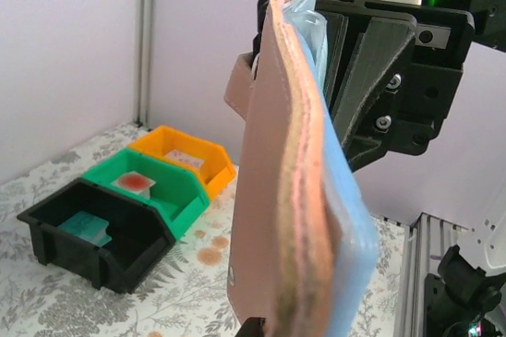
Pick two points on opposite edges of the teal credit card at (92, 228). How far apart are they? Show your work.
Actual size ≈ 6.9 cm
Edges: (69, 218), (110, 237)
Apparent size = √((110 − 69)² + (237 − 218)²) = 45 px
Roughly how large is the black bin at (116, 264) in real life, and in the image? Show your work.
Actual size ≈ 18.6 cm
Edges: (32, 205), (157, 262)
Apparent size = √((157 − 32)² + (262 − 205)²) = 137 px
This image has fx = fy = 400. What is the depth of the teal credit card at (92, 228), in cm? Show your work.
Distance = focal length × actual size ÷ apparent size = 400 × 6.9 ÷ 45 = 61.3 cm
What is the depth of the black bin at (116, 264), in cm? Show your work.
Distance = focal length × actual size ÷ apparent size = 400 × 18.6 ÷ 137 = 54.3 cm
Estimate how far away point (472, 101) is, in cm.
76.9
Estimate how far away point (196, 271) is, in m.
0.63
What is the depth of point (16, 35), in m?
0.61
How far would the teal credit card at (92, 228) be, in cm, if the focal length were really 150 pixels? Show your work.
Distance = focal length × actual size ÷ apparent size = 150 × 6.9 ÷ 45 = 23.0 cm
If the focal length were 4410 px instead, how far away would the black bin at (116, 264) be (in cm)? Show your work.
Distance = focal length × actual size ÷ apparent size = 4410 × 18.6 ÷ 137 = 598.7 cm
